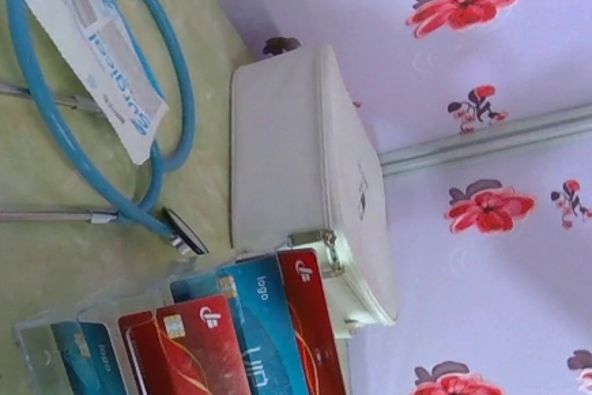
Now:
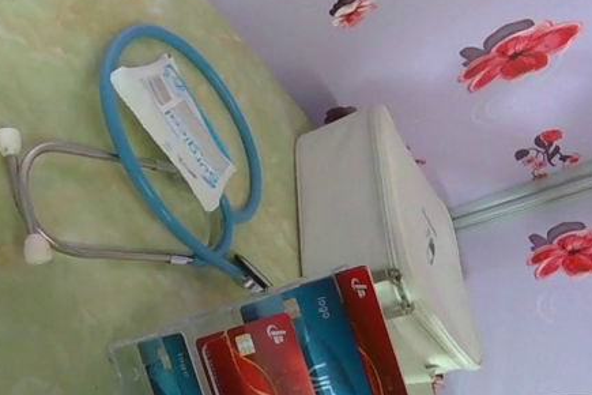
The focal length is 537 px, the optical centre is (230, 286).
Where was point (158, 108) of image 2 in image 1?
[81, 31]
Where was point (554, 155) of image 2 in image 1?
[484, 111]
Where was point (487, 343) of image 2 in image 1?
[400, 293]
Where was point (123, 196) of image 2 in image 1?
[34, 141]
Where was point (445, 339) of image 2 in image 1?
[369, 299]
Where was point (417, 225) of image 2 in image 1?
[352, 179]
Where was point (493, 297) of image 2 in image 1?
[410, 248]
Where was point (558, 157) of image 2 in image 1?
[487, 113]
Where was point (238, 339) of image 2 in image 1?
[167, 320]
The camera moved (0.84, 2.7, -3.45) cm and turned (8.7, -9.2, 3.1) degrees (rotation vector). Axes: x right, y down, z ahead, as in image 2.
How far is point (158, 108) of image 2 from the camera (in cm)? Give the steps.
In image 1: (81, 31)
Lens distortion: small
Corrected for the turn = (81, 31) rotated by (-8.7, 9.2, -3.1) degrees = (166, 136)
Parallax in y = 136 - 108 = 28 px
Pixels from centre = 136 - 286 = -150 px
Depth = (focal length · move down - pixels from centre · move ahead) / parallax = (537 · 2.7 - (-150) · (-3.45)) / 28 = (1449.9 - 517.5) / 28 = 932.4 / 28 = 33.3 cm
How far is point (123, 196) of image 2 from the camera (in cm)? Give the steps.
In image 1: (34, 141)
Lens distortion: small
Corrected for the turn = (34, 141) rotated by (-8.7, 9.2, -3.1) degrees = (126, 238)
Parallax in y = 238 - 196 = 42 px
Pixels from centre = 238 - 286 = -48 px
Depth = (focal length · move down - pixels from centre · move ahead) / parallax = (537 · 2.7 - (-48) · (-3.45)) / 42 = (1449.9 - 165.6) / 42 = 1284.3 / 42 = 30.6 cm
